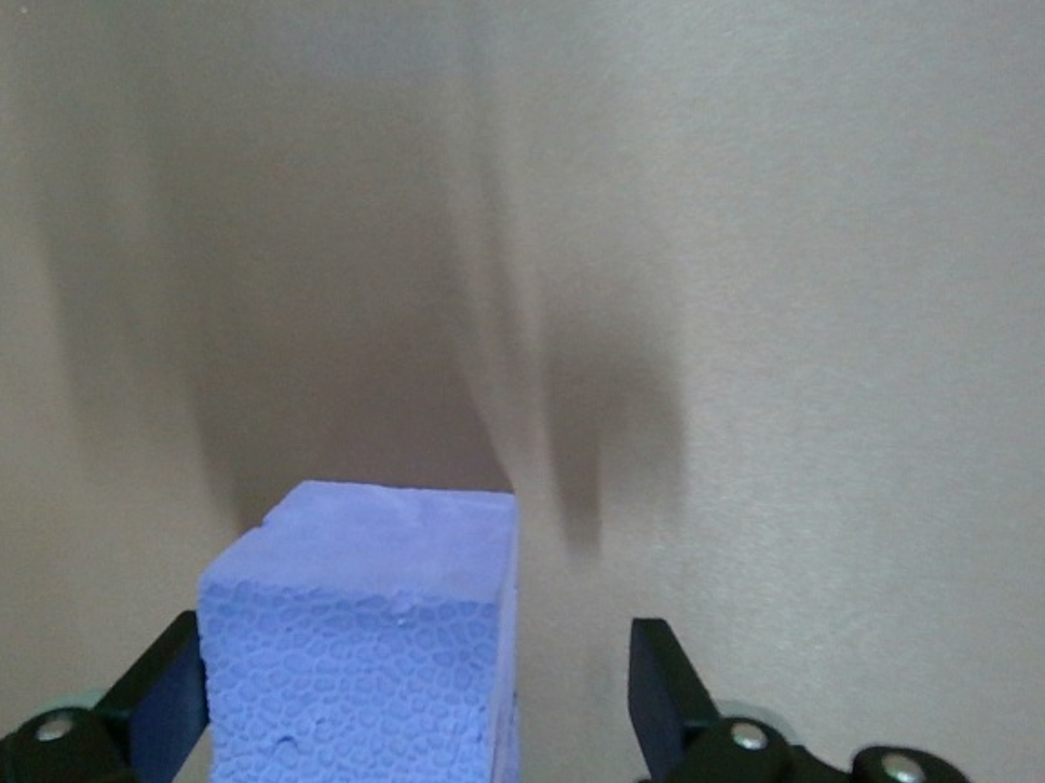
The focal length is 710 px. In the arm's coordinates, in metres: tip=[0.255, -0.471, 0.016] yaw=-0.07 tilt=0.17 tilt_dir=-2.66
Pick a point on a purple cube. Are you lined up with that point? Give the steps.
Purple cube: pixel (365, 655)
Spot straight below the gripper: (426, 653)
Gap right in the picture ≈ -0.002 m
Gap up in the picture ≈ 0.021 m
Picture right, in the arm's axes = (cos(yaw), sin(yaw)) = (cos(-0.07), sin(-0.07)) = (0.998, -0.070)
Picture up, in the arm's axes = (-sin(yaw), cos(yaw)) = (0.070, 0.998)
Move = gap right × picture right + gap up × picture up = -0.002 × (0.998, -0.070) + 0.021 × (0.070, 0.998) = (-0.001, 0.021) m
New position = tip + move = (0.255, -0.471) + (-0.001, 0.021) = (0.254, -0.450) m
Distance to move = √((-0.001)² + 0.021²) = 0.021 m
Lined up (within 0.02 m)? 0.021 ≥ 0.02, so no
